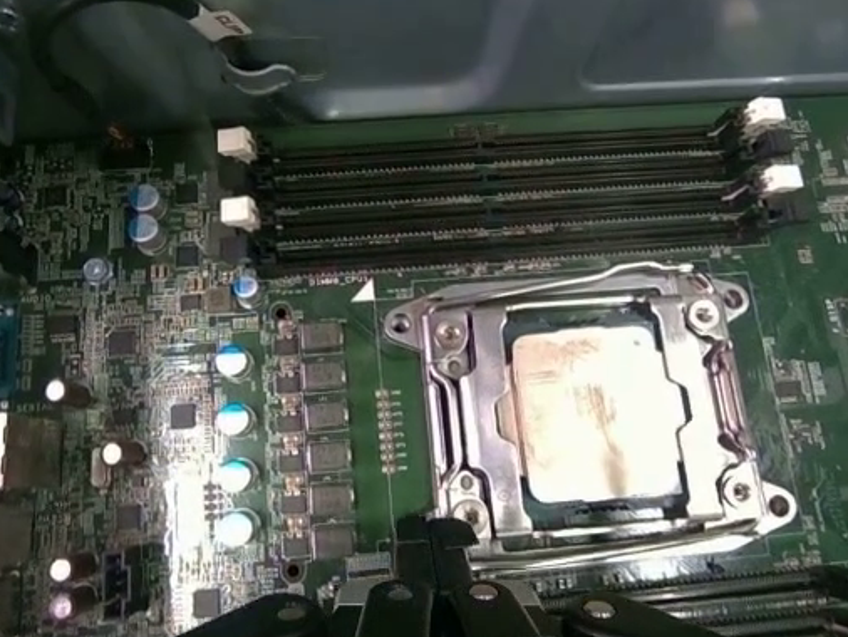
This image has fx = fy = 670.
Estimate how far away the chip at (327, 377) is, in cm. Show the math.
Actual size ≈ 1.1 cm
Endpoints: (302, 377), (344, 377)
Apparent size = 344 - 302 = 42 px
Depth = focal length × actual size / apparent size = 670 × 1.1 / 42 = 17.5 cm
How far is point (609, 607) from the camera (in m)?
0.107
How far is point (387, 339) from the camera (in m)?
0.180
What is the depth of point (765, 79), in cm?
19.8
